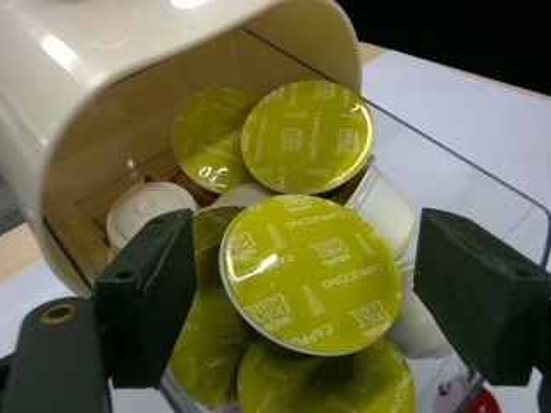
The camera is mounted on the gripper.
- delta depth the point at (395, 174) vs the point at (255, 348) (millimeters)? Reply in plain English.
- The range offset of the point at (395, 174) beyond the point at (255, 348) is 232mm.
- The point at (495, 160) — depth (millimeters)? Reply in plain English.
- The depth of the point at (495, 160) is 348mm.
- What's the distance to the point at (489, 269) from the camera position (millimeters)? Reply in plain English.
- The camera is separated from the point at (489, 269) by 69mm.
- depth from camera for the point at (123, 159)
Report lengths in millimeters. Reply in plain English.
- The range from the camera to the point at (123, 159) is 250mm.
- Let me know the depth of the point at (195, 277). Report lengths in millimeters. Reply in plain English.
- The point at (195, 277) sits 101mm from the camera.
